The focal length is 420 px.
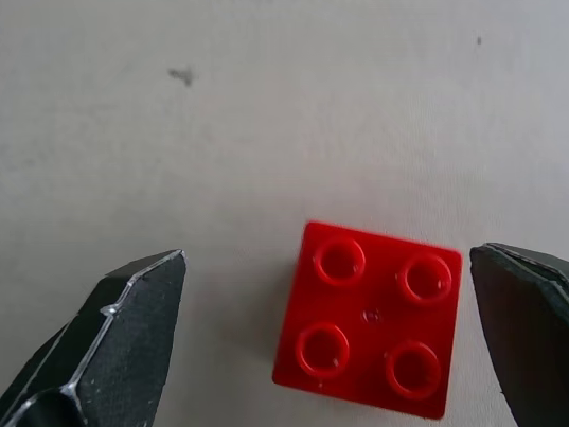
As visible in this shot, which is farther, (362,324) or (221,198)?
(221,198)

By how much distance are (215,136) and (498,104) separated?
0.092 m

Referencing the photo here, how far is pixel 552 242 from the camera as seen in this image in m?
0.118

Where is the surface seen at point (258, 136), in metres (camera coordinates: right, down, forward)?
(-0.008, -0.024, 0.132)

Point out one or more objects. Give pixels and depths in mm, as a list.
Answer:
- cube (370, 318): 84 mm

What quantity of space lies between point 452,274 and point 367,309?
0.019 meters

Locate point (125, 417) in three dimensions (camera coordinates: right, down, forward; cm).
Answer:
(-2.7, 3.4, 6.9)

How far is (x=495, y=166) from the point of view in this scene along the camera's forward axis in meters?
0.126

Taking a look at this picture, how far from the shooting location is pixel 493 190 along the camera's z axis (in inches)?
4.86

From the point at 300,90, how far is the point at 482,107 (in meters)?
0.060

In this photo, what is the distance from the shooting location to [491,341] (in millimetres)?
92

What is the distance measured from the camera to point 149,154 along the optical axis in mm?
131

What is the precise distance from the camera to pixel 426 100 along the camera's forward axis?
13.4 centimetres

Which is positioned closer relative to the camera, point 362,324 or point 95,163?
point 362,324

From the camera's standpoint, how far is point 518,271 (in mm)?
79

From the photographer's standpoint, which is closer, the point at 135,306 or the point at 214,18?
the point at 135,306

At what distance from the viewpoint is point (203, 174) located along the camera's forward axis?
0.128m

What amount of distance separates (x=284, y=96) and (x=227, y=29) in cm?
3.4
